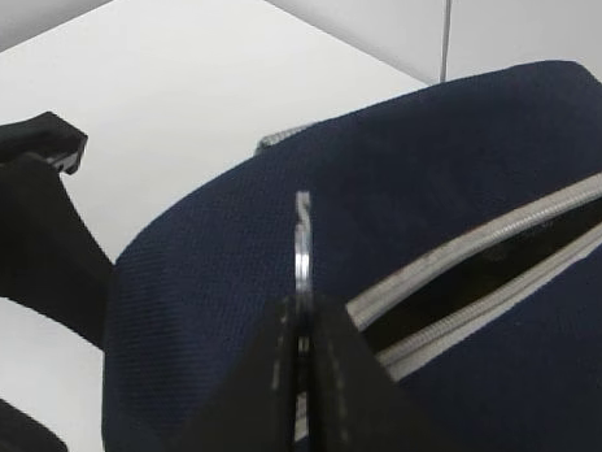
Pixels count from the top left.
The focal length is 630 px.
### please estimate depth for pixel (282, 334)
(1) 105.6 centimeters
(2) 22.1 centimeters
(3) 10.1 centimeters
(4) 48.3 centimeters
3

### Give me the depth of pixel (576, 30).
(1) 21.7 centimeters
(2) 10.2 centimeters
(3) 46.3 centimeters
3

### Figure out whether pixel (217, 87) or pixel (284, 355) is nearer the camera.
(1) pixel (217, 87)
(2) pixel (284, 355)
2

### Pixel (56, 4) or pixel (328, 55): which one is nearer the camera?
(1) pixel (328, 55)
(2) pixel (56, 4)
1

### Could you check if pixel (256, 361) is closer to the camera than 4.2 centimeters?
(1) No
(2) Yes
1

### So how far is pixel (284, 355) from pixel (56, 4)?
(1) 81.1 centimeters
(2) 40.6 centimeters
1

